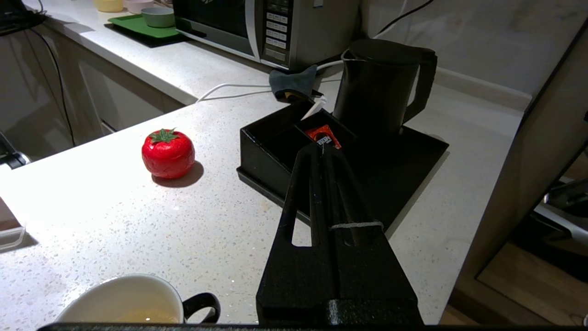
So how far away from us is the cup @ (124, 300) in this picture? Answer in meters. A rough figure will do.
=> 0.24 metres.
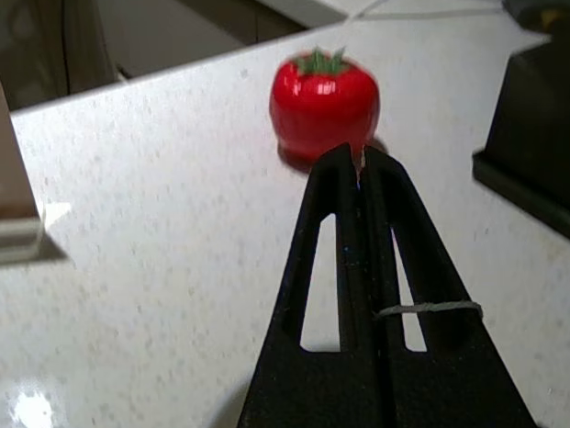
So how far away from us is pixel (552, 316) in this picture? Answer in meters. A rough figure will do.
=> 0.32 metres.
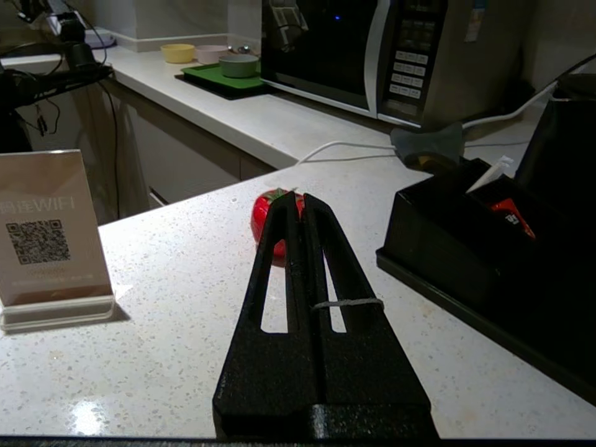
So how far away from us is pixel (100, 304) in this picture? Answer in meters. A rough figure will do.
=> 0.37 metres.
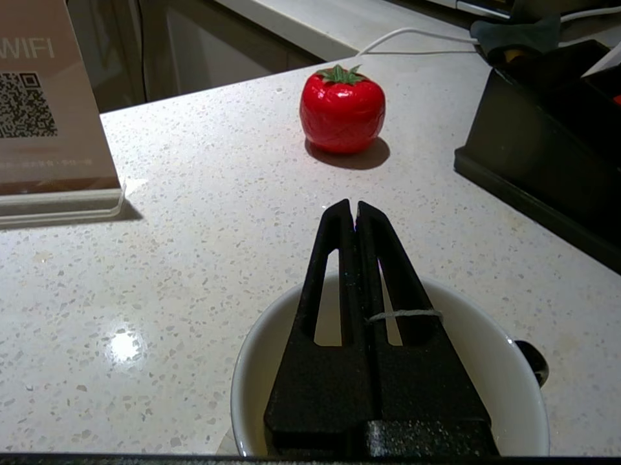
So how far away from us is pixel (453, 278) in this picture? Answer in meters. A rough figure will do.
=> 0.29 metres.
